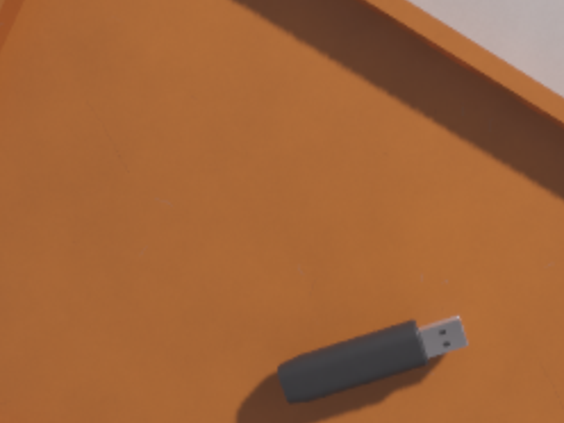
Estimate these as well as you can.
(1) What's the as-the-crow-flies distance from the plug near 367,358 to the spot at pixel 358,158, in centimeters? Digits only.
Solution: 5.5
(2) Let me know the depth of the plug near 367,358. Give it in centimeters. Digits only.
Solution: 19.6
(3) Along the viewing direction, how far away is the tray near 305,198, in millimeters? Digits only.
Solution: 206
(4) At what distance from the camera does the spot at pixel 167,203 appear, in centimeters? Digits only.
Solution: 21.1
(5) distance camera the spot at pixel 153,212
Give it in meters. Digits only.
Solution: 0.212
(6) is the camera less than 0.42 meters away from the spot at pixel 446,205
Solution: yes
